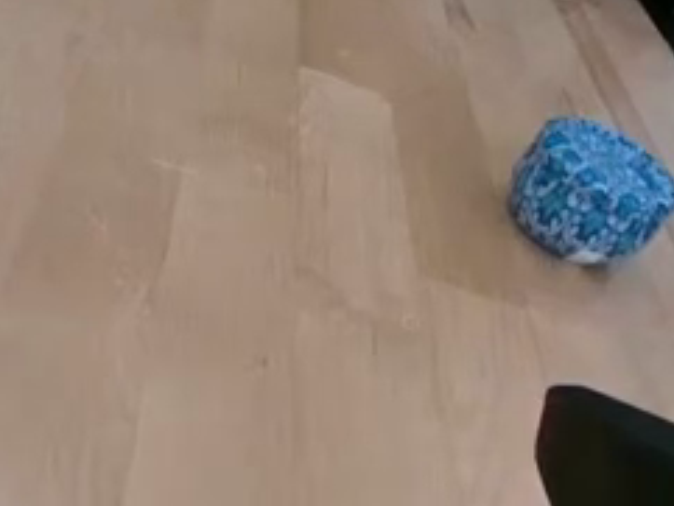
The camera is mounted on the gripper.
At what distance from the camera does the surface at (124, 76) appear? ~14.7 inches
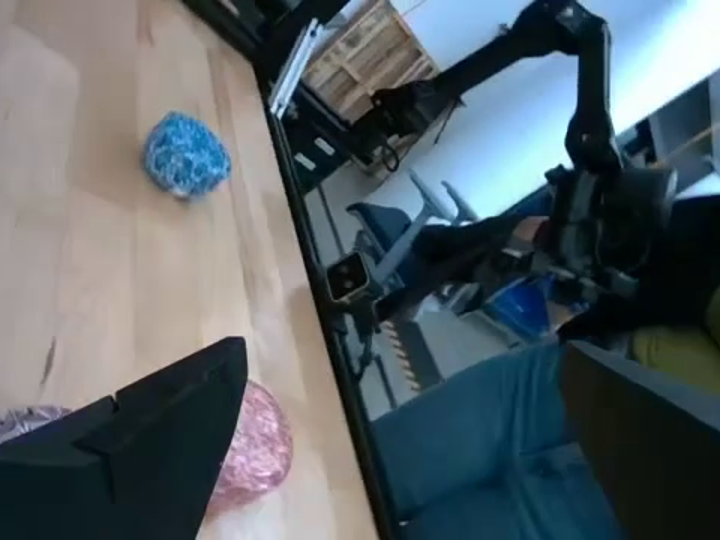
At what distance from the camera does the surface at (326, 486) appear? ~13.1 inches
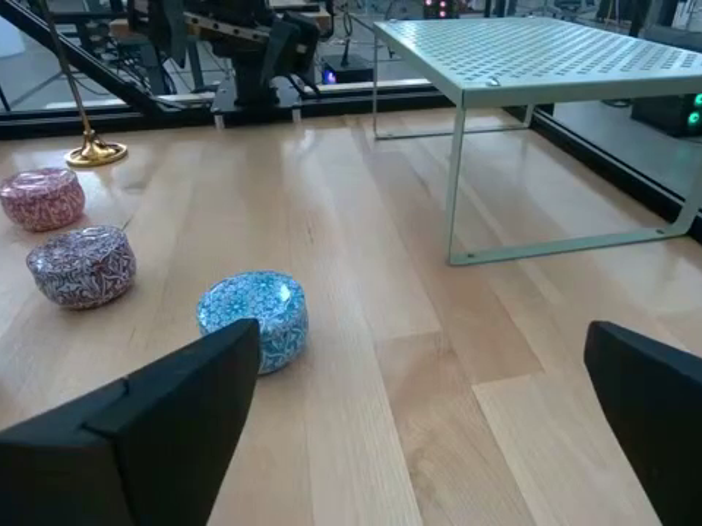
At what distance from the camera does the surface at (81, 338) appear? ~12.5 inches
